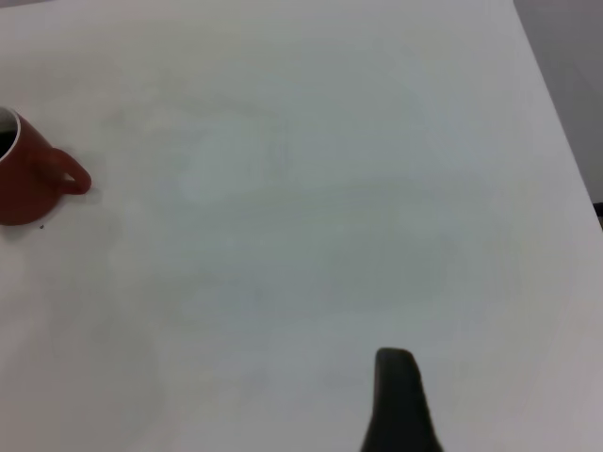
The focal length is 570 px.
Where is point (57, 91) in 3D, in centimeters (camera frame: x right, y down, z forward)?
(-26.7, -15.5, 64.4)

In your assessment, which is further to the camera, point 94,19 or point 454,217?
point 94,19

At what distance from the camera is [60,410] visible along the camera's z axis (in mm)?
474

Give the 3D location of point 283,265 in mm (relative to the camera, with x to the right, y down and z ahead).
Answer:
(-12, 32, 528)

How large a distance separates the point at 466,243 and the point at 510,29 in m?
0.286

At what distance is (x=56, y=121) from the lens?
0.624m

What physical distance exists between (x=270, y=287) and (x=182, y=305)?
0.264 ft

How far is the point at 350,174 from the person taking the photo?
573 mm

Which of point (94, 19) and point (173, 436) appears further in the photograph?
point (94, 19)

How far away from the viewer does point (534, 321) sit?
1.610ft

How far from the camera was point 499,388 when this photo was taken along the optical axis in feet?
1.527

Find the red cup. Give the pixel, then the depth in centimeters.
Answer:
(23, 174), 51.4 centimeters

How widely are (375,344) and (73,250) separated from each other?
29.4 centimetres

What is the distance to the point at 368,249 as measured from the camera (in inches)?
20.93

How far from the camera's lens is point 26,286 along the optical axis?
0.530 m

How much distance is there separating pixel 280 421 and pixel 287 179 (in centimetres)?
23.3

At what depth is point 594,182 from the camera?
910mm

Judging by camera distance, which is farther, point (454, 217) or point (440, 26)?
point (440, 26)
